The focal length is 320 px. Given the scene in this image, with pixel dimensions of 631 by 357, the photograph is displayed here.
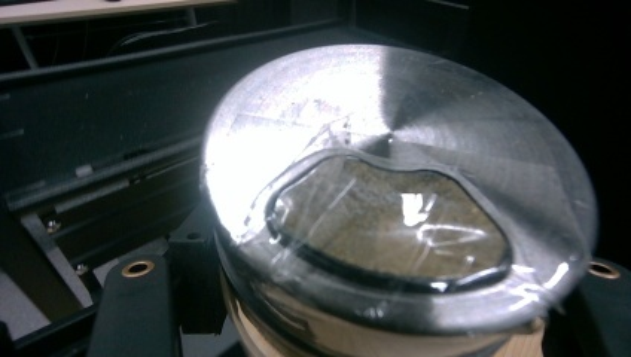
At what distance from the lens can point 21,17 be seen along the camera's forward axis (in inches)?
45.99
